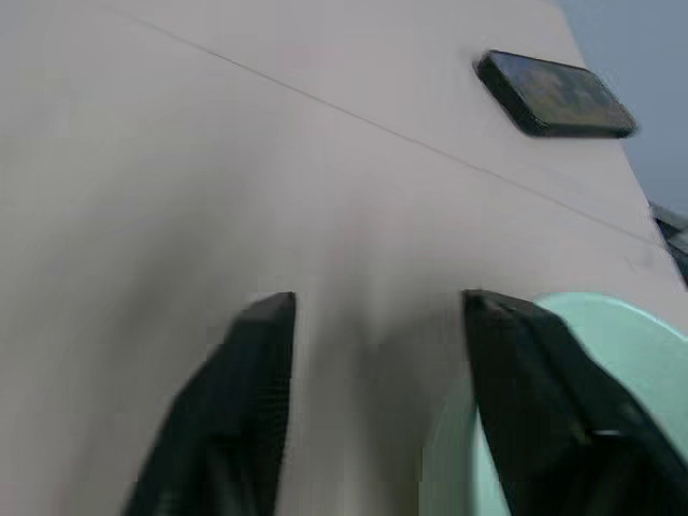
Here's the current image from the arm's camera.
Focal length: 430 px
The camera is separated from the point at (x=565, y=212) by 252 mm.
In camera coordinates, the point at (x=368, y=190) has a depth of 185 mm.
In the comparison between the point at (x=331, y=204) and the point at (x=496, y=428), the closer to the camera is the point at (x=496, y=428).
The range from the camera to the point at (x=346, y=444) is 117 mm.
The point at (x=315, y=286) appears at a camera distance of 146 mm.
